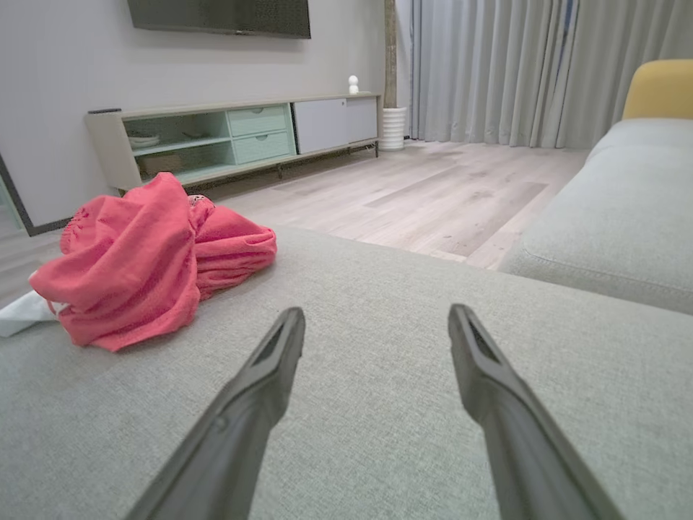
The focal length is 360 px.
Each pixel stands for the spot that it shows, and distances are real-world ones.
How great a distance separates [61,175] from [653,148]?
2.528 metres

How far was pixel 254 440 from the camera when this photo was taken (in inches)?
2.78

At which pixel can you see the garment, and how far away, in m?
(146, 266), 0.311 m

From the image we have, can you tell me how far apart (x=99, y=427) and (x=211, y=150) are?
2221 mm

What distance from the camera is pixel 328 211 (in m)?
1.854

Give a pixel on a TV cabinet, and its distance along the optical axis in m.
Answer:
[234,137], 2.122 m

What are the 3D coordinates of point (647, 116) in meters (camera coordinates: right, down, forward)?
(1.824, -0.876, 2.052)

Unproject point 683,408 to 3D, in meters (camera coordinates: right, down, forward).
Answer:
(0.205, 0.089, 0.189)

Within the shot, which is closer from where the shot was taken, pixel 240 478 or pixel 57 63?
pixel 240 478

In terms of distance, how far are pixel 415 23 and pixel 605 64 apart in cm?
179.0

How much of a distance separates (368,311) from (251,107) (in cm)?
212.0

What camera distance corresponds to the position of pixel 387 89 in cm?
330.3

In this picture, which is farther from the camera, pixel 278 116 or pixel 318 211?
pixel 278 116

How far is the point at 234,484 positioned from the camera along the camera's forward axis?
6.1 cm

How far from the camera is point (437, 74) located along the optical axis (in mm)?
3629

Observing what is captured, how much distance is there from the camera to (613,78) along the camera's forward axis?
9.001 feet

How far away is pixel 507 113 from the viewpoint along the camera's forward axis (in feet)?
10.904

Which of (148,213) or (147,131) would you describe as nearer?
(148,213)

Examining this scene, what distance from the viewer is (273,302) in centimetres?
34.9
